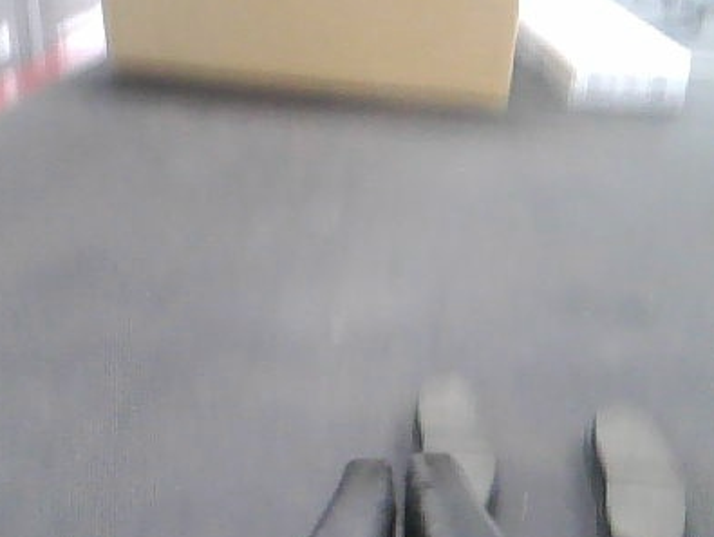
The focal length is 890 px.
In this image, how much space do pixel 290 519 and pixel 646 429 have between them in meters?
0.169

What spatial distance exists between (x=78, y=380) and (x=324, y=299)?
154 millimetres

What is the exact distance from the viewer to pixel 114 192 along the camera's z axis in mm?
682

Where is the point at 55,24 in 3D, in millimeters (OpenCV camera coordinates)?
(-367, -298, 1124)

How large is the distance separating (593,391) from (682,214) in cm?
30.1

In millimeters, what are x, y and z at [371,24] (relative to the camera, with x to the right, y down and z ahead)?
(16, -260, 959)

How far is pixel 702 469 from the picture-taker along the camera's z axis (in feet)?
1.314

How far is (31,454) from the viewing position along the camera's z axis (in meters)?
0.392

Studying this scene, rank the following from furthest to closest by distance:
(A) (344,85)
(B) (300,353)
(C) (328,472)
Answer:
1. (A) (344,85)
2. (B) (300,353)
3. (C) (328,472)

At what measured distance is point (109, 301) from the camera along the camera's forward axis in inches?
20.59

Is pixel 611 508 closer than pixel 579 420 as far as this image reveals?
Yes

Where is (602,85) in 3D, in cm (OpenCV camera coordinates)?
(28.1, -20.9, 101.4)

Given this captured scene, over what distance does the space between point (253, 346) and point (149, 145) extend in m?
0.361

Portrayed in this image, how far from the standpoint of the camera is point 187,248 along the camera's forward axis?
0.596 meters

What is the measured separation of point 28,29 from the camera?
1.069 m

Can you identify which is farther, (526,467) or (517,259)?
(517,259)

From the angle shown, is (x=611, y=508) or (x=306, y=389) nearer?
(x=611, y=508)

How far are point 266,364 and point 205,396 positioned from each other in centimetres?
4.2

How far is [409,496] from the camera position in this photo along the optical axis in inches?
4.52

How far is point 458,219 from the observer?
666 millimetres

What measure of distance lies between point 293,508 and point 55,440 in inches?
4.51

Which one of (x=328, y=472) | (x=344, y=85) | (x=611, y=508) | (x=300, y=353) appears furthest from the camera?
(x=344, y=85)

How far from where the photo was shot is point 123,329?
1.615 ft
